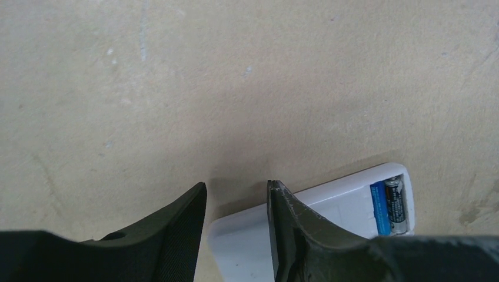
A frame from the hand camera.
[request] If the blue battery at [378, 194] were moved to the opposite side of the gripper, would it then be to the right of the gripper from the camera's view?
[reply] no
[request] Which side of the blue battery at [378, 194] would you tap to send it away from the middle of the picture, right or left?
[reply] left
